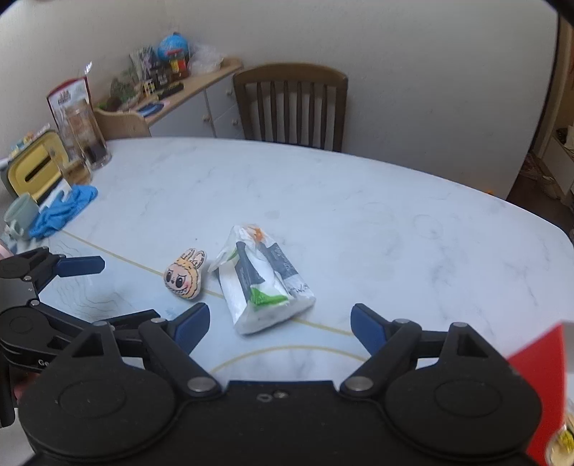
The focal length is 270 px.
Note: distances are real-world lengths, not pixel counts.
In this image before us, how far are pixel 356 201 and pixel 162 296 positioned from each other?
27.6 centimetres

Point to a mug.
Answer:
(20,215)

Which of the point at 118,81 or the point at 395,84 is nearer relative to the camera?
the point at 118,81

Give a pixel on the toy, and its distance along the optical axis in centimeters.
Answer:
(185, 274), 26.2 centimeters

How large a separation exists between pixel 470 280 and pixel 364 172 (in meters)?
0.23

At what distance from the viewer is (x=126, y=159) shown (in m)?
0.51

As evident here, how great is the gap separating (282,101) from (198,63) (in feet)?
1.25

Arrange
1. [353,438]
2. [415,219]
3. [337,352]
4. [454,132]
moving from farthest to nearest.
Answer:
[454,132]
[415,219]
[337,352]
[353,438]

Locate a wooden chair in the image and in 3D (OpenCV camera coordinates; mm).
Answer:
(291, 104), at (34, -565, 970)

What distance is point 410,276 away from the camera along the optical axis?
271 mm

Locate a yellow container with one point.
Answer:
[36,169]

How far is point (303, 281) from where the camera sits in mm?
275

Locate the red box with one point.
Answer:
(538, 376)

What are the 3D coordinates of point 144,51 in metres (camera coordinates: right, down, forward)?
(-0.538, -0.754, 0.729)

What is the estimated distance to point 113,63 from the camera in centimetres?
61.3

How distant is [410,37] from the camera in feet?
2.09

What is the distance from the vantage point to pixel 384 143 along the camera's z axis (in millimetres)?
1003

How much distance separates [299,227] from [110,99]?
775 mm

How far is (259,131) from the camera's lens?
1.07m

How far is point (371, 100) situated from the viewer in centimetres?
88.1

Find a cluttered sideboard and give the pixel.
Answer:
(187, 82)

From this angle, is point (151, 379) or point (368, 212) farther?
point (368, 212)

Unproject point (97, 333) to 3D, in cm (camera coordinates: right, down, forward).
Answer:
(-6.3, 3.0, 7.1)
